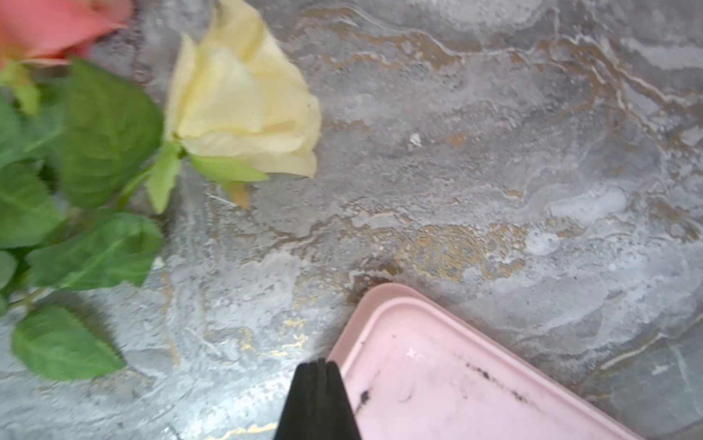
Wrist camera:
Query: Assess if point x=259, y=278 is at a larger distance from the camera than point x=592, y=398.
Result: Nope.
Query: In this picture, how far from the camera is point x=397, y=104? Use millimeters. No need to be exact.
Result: About 164 millimetres.
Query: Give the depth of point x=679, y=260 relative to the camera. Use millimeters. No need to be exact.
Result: About 190 millimetres.
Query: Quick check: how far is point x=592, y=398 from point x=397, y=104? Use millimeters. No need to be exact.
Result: About 179 millimetres.
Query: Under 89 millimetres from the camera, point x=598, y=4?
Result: Nope.
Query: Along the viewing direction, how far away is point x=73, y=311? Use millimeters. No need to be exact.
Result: About 153 millimetres.
